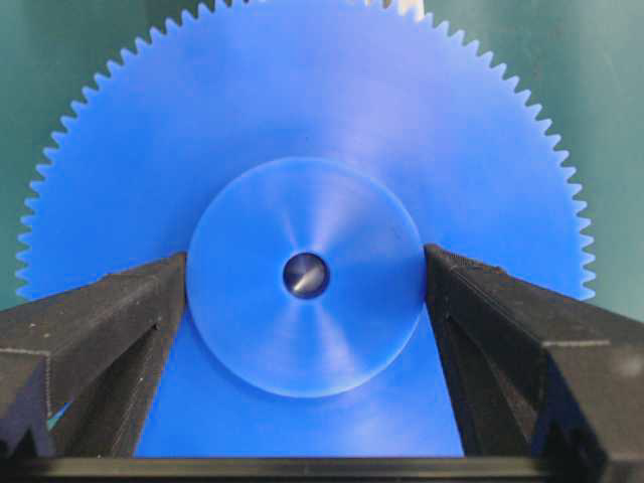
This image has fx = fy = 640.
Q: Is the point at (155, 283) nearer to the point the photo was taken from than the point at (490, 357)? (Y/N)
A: N.
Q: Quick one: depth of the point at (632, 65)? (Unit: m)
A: I'd say 0.221 meters.
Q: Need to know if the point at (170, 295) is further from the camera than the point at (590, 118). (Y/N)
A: N.
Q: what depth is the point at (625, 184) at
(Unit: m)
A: 0.227 meters.
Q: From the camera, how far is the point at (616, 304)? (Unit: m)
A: Maybe 0.233 meters.
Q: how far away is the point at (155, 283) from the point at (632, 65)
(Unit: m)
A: They're about 0.178 meters apart.
